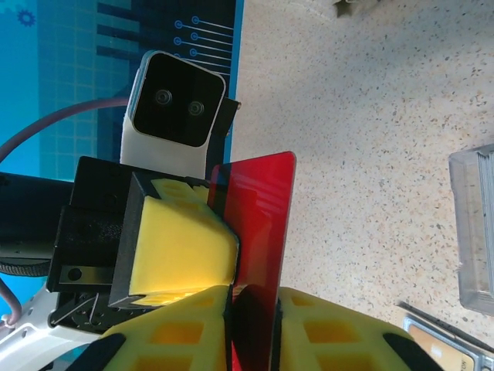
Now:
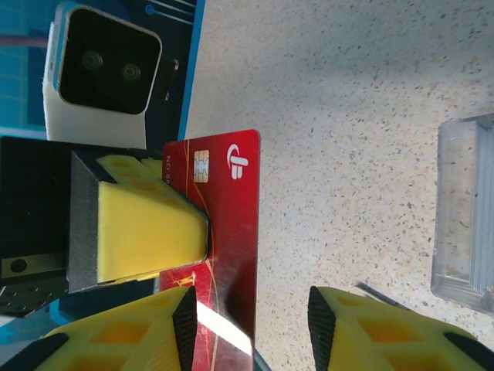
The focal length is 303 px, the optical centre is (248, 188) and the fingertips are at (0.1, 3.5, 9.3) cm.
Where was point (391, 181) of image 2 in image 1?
[419, 205]
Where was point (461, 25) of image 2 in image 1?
[463, 65]
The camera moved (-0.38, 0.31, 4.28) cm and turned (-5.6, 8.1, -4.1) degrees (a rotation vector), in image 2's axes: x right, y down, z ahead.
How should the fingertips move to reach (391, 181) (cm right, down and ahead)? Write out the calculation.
In image 1: (419, 205)
Lens distortion: small
With the camera's turn undone = (419, 205) rotated by (5.6, -8.1, 4.1) degrees = (366, 185)
Disparity in x = 366 - 391 = -25 px
Pixels from centre = 366 - 248 = 118 px
Depth = (focal length × move right - pixels from centre × move ahead) / disparity = (303 × (-0.38) - 118 × 4.28) / (-25) = (-115.14 - 505.04) / (-25) = -620.18 / (-25) = 24.8 cm
Right of the camera = (x - centre x) × depth / focal length = (391 - 248) × 24.8 / 303 = 11.7 cm
Down from the camera = (y - centre y) × depth / focal length = (181 - 188) × 24.8 / 303 = -0.6 cm
Offset = (right, down, depth) - fingertips = (11.7, -0.6, 24.8) - (0.1, 3.5, 9.3) = (11.6, -4.1, 15.5) cm
Would the fingertips close on that exact spot? no
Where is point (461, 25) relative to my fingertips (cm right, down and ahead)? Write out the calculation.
In image 1: (463, 65)
Lens distortion: small
With the camera's turn undone = (463, 65) rotated by (5.6, -8.1, 4.1) degrees = (420, 55)
Disparity in x = 420 - 461 = -41 px
Pixels from centre = 420 - 248 = 172 px
Depth = (focal length × move right - pixels from centre × move ahead) / disparity = (303 × (-0.38) - 172 × 4.28) / (-41) = (-115.14 - 736.16) / (-41) = -851.3 / (-41) = 20.8 cm
Right of the camera ≈ 14.8 cm
Down from the camera ≈ -11.4 cm
Offset = (right, down, depth) - fingertips = (14.8, -11.4, 20.8) - (0.1, 3.5, 9.3) = (14.7, -14.9, 11.5) cm
Would the fingertips close on that exact spot? no
